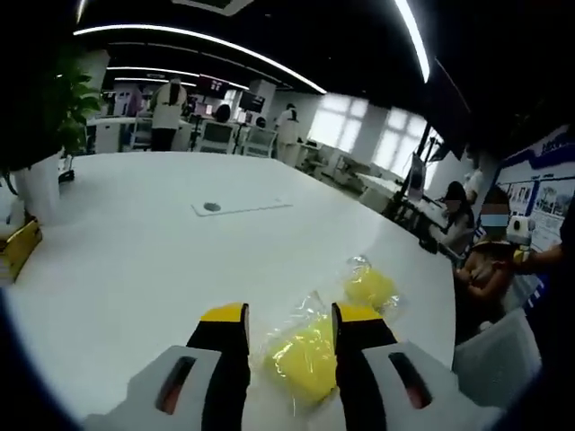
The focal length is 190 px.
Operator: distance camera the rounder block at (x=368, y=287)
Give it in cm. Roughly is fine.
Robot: Around 26 cm.
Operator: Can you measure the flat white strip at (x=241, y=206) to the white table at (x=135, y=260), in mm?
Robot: I'd say 294 mm.
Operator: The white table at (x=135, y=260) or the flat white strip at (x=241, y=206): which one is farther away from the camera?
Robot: It's the flat white strip.
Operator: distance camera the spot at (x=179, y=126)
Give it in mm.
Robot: It's about 2184 mm away.
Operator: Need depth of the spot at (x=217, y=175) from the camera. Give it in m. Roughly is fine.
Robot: Somewhere near 0.62 m.
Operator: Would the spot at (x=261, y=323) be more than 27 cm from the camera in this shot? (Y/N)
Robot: N
